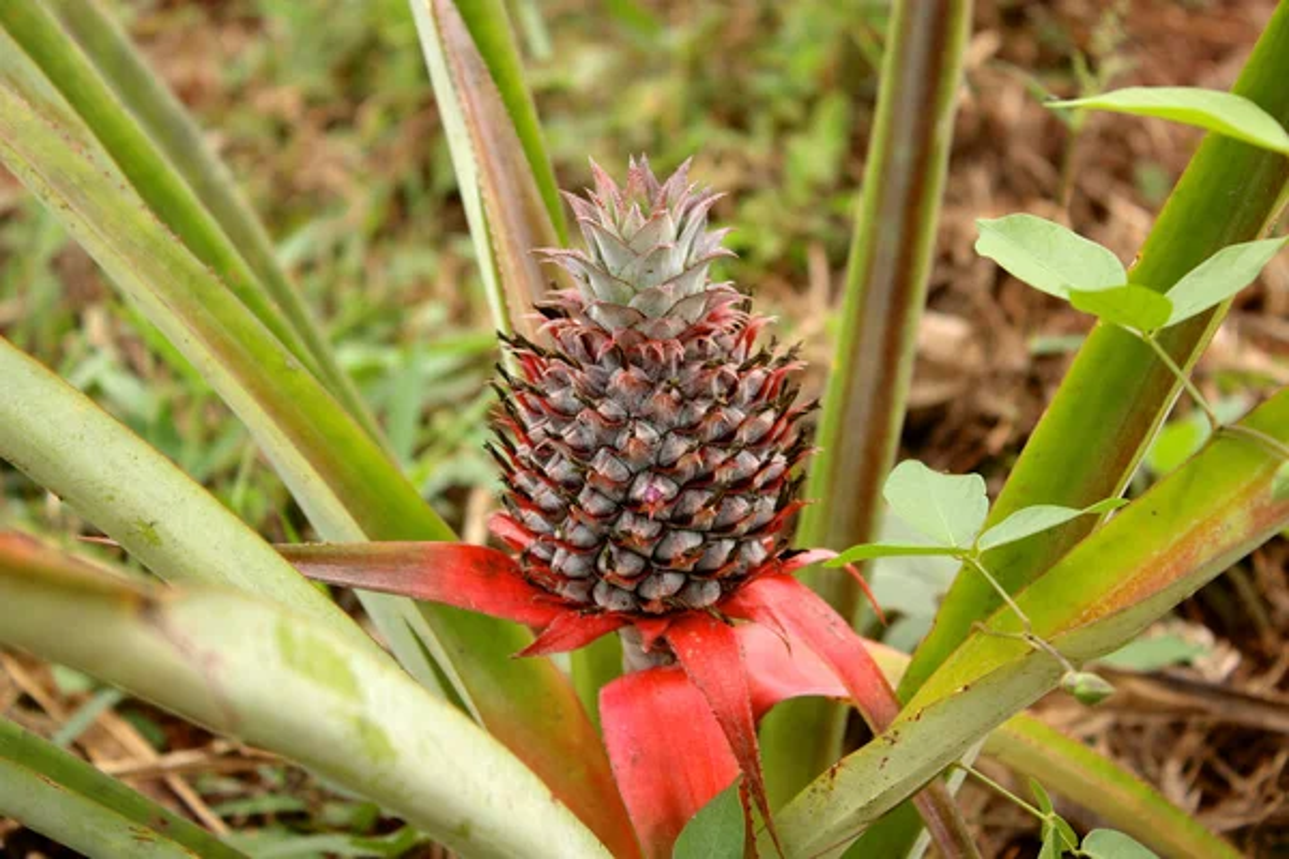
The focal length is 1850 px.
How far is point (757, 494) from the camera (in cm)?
64.7
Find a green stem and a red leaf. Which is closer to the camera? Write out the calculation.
Green stem: at (1182, 379), depth ≈ 54.0 cm
Red leaf: at (432, 576), depth ≈ 62.2 cm
Comparison: 54.0 < 62.2
Closer: green stem
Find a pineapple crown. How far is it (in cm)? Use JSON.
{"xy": [645, 252], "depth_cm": 62.7}
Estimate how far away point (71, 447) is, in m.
0.543
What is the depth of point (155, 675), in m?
0.443
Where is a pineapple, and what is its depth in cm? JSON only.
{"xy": [647, 417], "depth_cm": 63.1}
